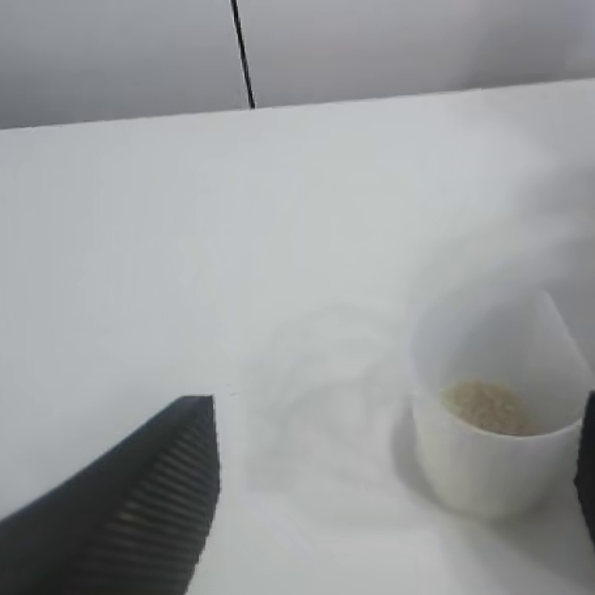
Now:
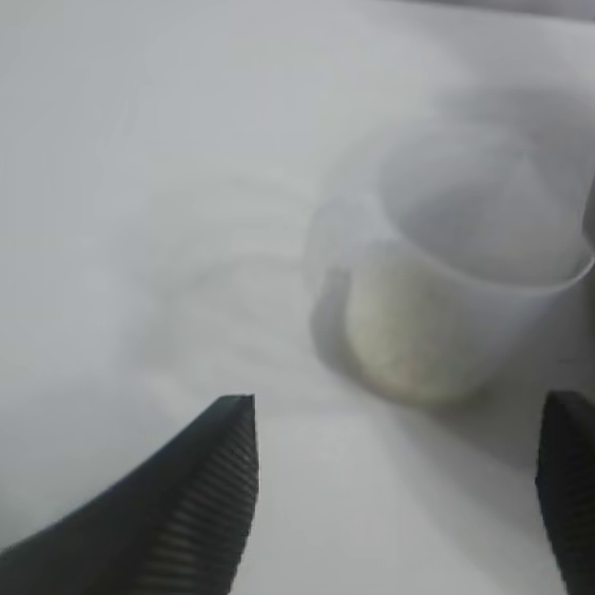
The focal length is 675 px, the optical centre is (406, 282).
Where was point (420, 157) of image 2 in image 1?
[496, 269]
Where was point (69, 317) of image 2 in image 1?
hidden
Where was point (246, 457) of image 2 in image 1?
on the gripper
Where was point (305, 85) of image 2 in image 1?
[397, 212]
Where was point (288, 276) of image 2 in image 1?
[374, 399]
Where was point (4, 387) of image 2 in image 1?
hidden
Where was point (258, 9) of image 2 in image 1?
[359, 144]
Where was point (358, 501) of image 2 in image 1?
out of view
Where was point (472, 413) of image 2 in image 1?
[528, 524]
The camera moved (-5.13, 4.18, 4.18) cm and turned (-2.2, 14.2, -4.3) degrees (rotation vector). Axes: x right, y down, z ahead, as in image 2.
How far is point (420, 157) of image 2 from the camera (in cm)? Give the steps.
Match in image 1: (496, 269)
Lens distortion: small
Corrected for the turn = (496, 269) rotated by (2.2, -14.2, 4.3) degrees = (330, 243)
Parallax in x = 330 - 420 = -90 px
Pixels from centre = 330 - 406 = -76 px
Depth = (focal length × move right - pixels from centre × move ahead) / parallax = (675 × (-5.13) - (-76) × 4.18) / (-90) = (-3462.75 - (-317.68)) / (-90) = -3145.07 / (-90) = 34.9 cm
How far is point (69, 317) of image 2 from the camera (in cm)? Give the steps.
Match in image 1: hidden, so can't triangulate
Depth ≈ 23.2 cm
